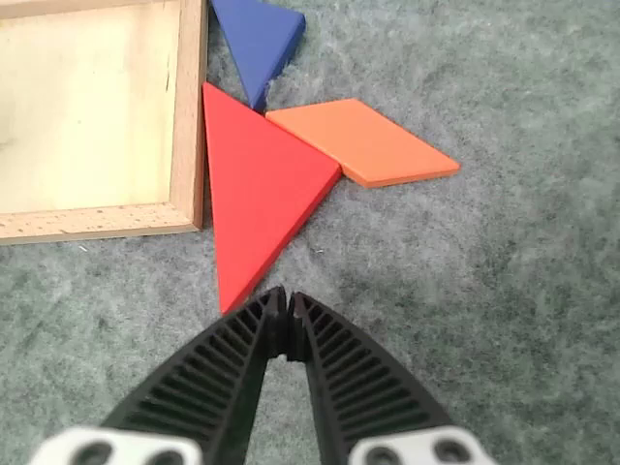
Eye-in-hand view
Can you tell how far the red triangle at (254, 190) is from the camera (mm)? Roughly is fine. Estimated at 160 millimeters.
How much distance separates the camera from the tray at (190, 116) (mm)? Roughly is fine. Estimated at 172 millimeters.
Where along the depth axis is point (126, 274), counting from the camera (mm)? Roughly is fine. The depth is 166 millimeters.
